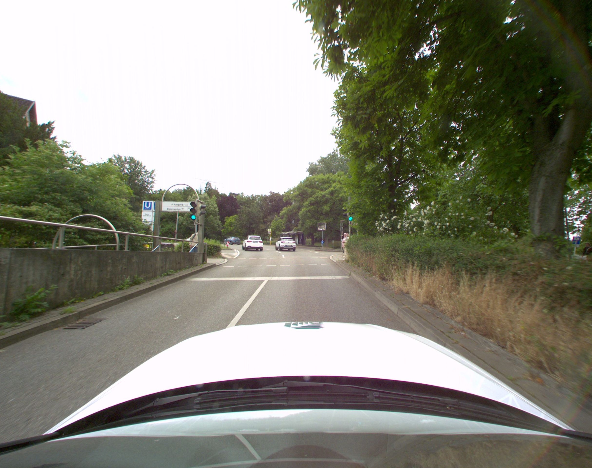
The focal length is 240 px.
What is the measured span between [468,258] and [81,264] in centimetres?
744

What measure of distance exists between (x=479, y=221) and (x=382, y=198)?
3.87 meters

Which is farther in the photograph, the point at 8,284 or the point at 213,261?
the point at 213,261

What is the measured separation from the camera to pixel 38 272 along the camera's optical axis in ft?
14.1

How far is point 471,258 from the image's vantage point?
12.0ft

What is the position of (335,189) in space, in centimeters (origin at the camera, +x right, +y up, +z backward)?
(550, 597, -3228)

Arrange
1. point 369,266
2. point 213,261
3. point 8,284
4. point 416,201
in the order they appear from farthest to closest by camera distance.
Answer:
point 213,261 → point 416,201 → point 369,266 → point 8,284

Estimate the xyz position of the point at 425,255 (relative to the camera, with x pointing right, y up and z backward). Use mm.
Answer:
(2692, -444, -4811)

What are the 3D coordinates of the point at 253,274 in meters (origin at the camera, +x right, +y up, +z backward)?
(-1.66, -1.56, -9.25)

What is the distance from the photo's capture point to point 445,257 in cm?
417

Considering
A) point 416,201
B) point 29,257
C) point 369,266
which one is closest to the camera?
point 29,257

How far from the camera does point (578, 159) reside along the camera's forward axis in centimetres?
529

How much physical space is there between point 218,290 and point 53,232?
5554 mm

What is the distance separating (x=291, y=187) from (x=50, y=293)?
32690 millimetres

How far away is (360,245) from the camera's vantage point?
9819mm

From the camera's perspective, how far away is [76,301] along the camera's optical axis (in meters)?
4.95

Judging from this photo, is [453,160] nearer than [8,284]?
No

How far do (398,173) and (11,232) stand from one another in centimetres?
1180

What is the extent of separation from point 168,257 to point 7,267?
15.1 feet

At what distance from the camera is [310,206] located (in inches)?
1324

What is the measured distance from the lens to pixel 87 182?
8.24 meters

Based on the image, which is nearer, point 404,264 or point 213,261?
point 404,264

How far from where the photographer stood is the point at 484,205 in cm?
606
